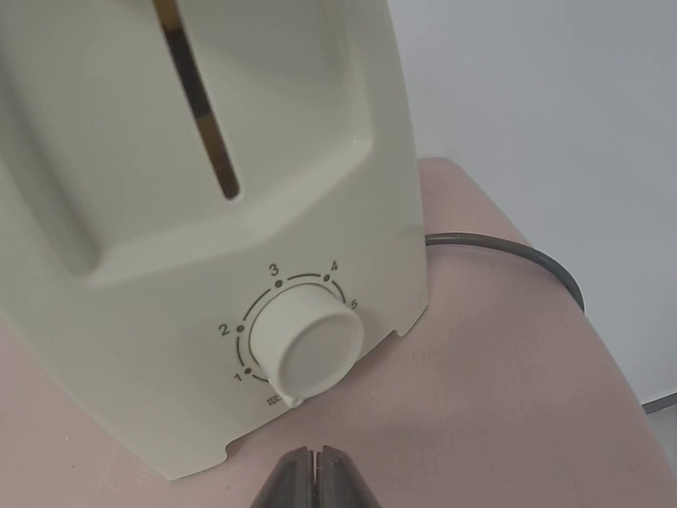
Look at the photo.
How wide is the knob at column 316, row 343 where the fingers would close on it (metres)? 0.026 metres
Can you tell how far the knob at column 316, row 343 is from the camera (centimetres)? 7.8 centimetres
